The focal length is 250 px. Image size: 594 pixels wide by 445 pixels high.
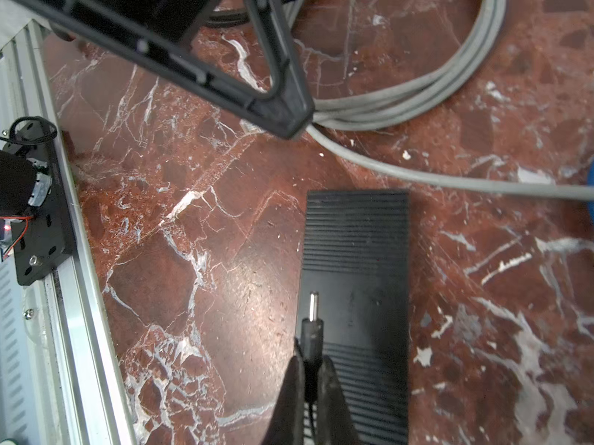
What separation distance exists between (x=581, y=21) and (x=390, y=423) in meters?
0.271

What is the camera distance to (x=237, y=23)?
0.264 m

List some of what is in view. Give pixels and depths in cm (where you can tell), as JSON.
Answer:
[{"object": "black ribbed switch", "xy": [357, 247], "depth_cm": 15.3}, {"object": "grey cable coil", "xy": [404, 100]}, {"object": "black barrel plug", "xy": [311, 327], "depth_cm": 8.9}]

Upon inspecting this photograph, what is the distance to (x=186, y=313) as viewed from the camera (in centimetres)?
21.2

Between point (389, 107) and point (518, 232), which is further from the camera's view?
point (389, 107)

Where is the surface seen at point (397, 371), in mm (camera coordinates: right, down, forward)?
(54, 74, 131)

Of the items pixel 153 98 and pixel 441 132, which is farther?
pixel 153 98

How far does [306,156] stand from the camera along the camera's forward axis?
8.24 inches

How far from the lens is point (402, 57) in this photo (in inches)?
7.91

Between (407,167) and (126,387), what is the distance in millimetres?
280

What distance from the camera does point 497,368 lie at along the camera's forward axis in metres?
0.138

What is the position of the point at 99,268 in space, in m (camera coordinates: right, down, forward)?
(-0.194, 0.042, 0.256)

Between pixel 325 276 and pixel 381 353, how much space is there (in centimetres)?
5.0

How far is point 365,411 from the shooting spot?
131 millimetres

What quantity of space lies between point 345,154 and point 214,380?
185 mm

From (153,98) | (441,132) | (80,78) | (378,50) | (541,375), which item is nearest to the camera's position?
(541,375)

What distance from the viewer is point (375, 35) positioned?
0.214 meters

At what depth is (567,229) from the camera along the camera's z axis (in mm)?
141
